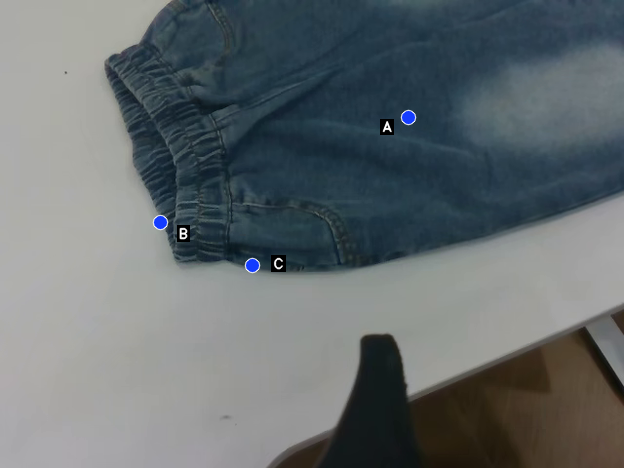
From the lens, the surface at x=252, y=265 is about 18.4 in away.
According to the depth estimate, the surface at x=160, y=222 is 19.6 in from the camera.
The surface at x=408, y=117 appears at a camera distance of 19.4 in.
